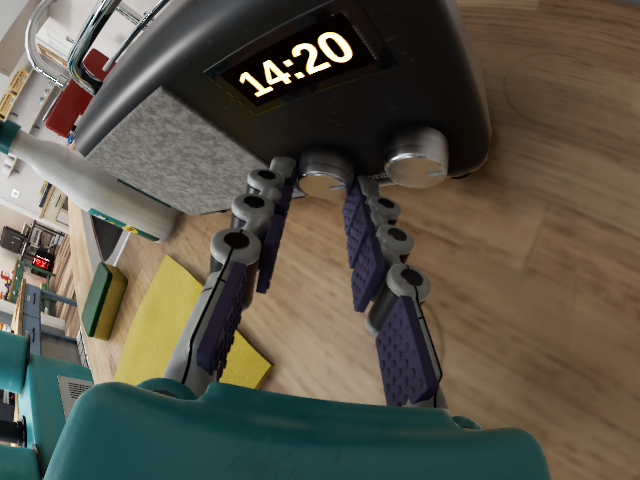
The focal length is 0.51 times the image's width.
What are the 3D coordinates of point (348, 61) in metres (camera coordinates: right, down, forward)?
(0.009, -0.059, 0.098)

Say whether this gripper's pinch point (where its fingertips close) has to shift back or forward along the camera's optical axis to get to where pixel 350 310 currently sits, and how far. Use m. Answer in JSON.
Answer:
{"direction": "forward", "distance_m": 0.039}

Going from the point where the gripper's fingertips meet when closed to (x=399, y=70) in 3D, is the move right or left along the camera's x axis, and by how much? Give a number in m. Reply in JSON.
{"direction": "right", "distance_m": 0.026}

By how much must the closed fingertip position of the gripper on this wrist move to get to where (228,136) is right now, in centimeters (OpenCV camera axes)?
(-4.5, -3.5, 0.2)

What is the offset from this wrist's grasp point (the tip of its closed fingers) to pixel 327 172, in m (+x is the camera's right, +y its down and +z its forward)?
(0.003, -0.014, -0.004)

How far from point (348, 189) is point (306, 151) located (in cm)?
2.7

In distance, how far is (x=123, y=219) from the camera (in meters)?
0.30

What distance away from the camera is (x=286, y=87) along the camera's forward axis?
0.375ft

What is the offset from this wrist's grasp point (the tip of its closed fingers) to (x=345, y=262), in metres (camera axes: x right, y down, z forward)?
(0.015, 0.030, 0.053)

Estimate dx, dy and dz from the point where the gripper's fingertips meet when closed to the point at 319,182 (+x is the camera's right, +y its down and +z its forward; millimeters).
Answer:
(-1, -11, 3)

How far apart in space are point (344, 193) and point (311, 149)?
2.7 centimetres

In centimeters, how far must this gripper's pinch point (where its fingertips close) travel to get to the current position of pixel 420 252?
6.6

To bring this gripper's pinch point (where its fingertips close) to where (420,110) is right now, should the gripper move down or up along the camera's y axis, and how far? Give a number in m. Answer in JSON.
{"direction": "up", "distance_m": 0.033}

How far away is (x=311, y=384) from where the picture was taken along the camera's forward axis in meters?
0.18

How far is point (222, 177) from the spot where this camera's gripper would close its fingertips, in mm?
79

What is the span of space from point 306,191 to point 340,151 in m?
0.03

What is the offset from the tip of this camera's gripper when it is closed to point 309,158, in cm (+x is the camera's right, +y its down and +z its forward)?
(-0.5, -2.2, 0.0)

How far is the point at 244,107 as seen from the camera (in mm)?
130

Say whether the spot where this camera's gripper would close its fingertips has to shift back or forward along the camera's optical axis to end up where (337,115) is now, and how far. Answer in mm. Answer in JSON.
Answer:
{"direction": "back", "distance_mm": 22}

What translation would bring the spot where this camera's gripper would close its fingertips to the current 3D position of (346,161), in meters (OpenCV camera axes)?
(0.012, -0.020, 0.001)
